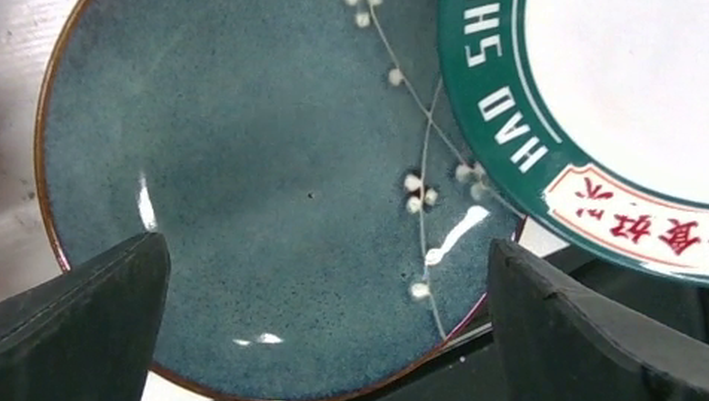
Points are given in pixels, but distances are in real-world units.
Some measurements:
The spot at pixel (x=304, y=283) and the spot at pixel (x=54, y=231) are 10.6 cm apart.
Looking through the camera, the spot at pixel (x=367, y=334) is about 29.1 cm away.
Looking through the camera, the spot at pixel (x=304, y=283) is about 28.5 cm away.
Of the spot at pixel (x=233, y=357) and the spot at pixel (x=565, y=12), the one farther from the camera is the spot at pixel (x=233, y=357).
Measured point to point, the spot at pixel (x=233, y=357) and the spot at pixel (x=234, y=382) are 1.0 cm apart.
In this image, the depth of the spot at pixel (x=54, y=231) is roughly 22.5 cm.
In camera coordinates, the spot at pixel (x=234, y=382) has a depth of 26.3 cm.
